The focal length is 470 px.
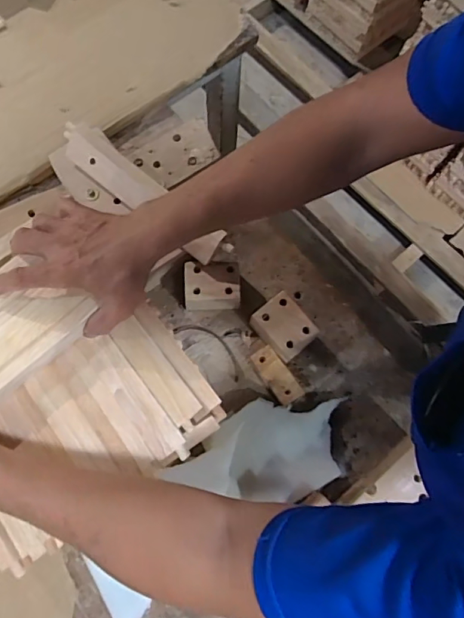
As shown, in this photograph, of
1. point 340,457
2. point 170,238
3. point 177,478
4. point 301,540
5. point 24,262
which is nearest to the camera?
point 301,540

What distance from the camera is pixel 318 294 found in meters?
0.667

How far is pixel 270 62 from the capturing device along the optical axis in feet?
5.385

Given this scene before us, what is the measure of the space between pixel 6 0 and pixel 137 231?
62.2cm

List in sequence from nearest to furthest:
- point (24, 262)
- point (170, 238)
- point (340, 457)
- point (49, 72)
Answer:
1. point (170, 238)
2. point (24, 262)
3. point (340, 457)
4. point (49, 72)

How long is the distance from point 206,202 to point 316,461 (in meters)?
0.352

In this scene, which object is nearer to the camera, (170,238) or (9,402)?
(170,238)

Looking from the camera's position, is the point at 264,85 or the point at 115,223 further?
the point at 264,85

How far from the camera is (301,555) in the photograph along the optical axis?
303 mm

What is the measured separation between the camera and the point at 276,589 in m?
0.306

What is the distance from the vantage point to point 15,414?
0.502m

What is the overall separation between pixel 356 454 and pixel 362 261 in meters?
0.944

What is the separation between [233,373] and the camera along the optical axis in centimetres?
63.3

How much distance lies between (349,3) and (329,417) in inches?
55.40

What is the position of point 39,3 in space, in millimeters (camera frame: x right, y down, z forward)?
(-331, -524, 775)

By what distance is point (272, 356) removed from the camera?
623mm

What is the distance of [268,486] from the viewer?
0.583 m

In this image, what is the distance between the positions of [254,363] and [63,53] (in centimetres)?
58.6

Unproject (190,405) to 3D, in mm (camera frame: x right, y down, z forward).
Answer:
(-45, 103, 514)

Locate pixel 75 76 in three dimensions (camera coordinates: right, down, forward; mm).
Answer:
(-250, -373, 729)

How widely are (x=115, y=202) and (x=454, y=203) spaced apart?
121.3 cm

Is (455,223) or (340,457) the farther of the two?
(455,223)

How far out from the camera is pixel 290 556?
306mm
